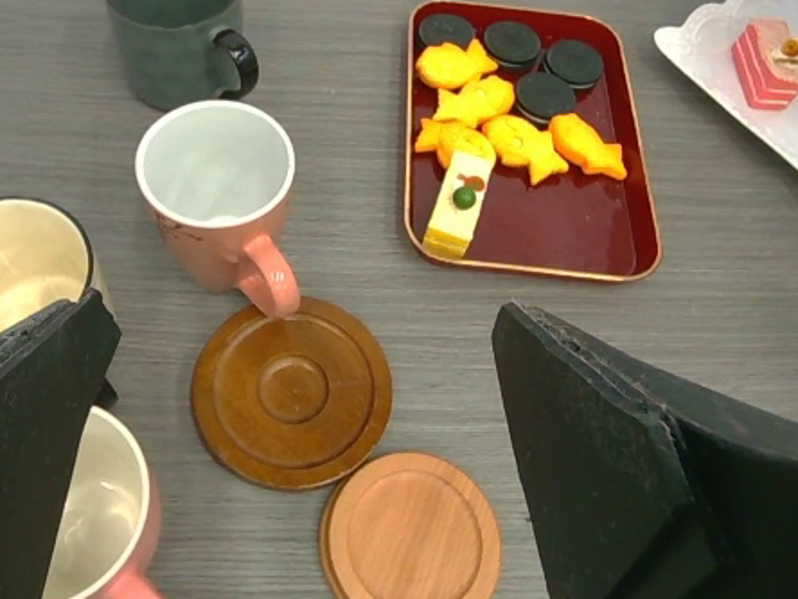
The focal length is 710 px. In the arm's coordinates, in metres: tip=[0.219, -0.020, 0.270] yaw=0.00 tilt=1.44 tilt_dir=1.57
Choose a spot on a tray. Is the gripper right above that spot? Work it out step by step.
Tray: at (588, 227)
Where the gripper would land: (279, 535)
Gap right in the image ≈ 0.204 m
Gap up in the image ≈ 0.194 m
Image right, in the arm's axes = (cos(yaw), sin(yaw)) = (cos(0.00), sin(0.00)) = (1.000, 0.000)
Image up, in the arm's axes = (-sin(yaw), cos(yaw)) = (0.000, 1.000)
Move = gap right × image right + gap up × image up = 0.204 × (1.000, 0.000) + 0.194 × (0.000, 1.000) = (0.204, 0.194) m
Target = tip + move = (0.219, -0.020) + (0.204, 0.194) = (0.423, 0.174) m
Length of the move = √(0.204² + 0.194²) = 0.282 m
Lined up (within 0.02 m)? 0.282 ≥ 0.02, so no
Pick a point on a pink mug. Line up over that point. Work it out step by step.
Pink mug: at (216, 159)
Where the gripper would land: (279, 535)
Gap right in the image ≈ -0.042 m
Gap up in the image ≈ 0.193 m
Image right, in the arm's axes = (cos(yaw), sin(yaw)) = (cos(0.00), sin(0.00)) = (1.000, 0.000)
Image up, in the arm's axes = (-sin(yaw), cos(yaw)) = (0.000, 1.000)
Move = gap right × image right + gap up × image up = -0.042 × (1.000, 0.000) + 0.193 × (0.000, 1.000) = (-0.042, 0.193) m
Target = tip + move = (0.219, -0.020) + (-0.042, 0.193) = (0.177, 0.173) m
Length of the move = √((-0.042)² + 0.193²) = 0.198 m
Lined up before the move (within 0.02 m)? 0.198 ≥ 0.02, so no
